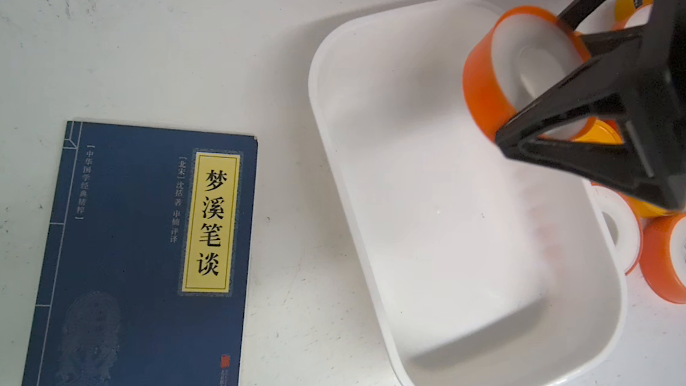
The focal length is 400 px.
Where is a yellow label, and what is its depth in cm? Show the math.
Position in the image: (210, 224)
Opposite edges: (205, 293), (217, 153)
Apparent size = sqrt((217 - 205)^2 + (293 - 153)^2) = 141 px
Real size: about 9.1 cm
Distance = focal length * real size / apparent size = 400 * 9.1 / 141 = 25.8 cm
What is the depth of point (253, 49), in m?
0.32
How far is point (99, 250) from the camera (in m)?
0.26
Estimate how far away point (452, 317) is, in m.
0.30
